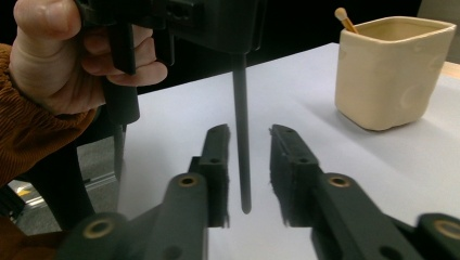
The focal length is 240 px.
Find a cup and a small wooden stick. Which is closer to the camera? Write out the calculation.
Cup: pixel (392, 56), depth ≈ 22.5 cm
Small wooden stick: pixel (341, 13), depth ≈ 26.6 cm
Compare the depths: 22.5 < 26.6
Answer: cup
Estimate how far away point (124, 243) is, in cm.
5.7
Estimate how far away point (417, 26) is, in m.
0.261
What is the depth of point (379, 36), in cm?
29.1
